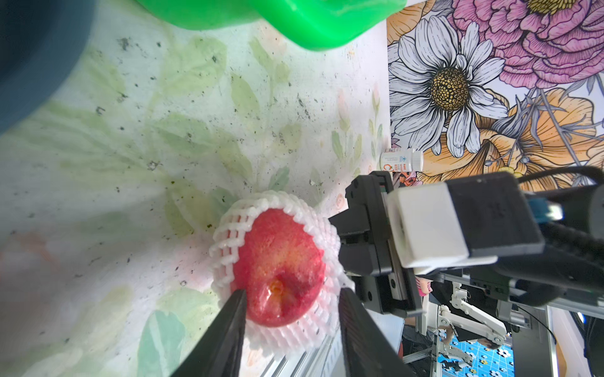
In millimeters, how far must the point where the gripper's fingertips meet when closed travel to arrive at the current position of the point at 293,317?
10

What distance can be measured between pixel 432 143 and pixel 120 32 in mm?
685

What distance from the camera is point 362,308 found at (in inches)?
3.11

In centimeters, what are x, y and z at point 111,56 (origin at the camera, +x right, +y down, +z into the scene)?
(-8.9, -5.7, 10.1)

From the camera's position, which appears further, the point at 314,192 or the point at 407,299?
the point at 314,192

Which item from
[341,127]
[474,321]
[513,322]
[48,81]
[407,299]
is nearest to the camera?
[48,81]

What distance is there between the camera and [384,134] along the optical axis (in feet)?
1.677

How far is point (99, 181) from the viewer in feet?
0.325

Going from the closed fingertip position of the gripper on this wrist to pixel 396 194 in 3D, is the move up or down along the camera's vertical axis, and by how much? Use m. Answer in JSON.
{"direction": "up", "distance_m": 0.045}

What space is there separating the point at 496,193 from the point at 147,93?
17.0 centimetres

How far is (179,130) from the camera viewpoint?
128 millimetres

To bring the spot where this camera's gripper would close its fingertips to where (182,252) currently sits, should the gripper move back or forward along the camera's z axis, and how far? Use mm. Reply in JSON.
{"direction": "forward", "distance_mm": 35}

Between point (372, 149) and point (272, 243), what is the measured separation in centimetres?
38.8

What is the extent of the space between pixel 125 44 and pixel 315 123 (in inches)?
7.33

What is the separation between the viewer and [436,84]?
1.814 feet

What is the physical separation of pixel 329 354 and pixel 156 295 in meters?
0.273

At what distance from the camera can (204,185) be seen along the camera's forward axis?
0.465 feet

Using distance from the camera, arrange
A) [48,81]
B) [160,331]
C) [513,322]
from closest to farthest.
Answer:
1. [48,81]
2. [160,331]
3. [513,322]

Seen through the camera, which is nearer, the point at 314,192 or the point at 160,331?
the point at 160,331

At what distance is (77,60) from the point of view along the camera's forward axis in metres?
0.092

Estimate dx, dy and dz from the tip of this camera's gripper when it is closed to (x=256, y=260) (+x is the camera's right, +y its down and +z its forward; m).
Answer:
(-0.019, -0.015, 0.007)

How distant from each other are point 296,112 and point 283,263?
0.159 metres

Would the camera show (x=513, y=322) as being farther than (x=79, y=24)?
Yes

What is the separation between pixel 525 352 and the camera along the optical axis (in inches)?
27.46

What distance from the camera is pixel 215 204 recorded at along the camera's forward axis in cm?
14.8

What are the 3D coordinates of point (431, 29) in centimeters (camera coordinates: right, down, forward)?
(34.1, -36.0, 52.9)

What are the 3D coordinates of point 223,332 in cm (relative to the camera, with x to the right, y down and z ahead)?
(-2.4, 4.6, 6.9)
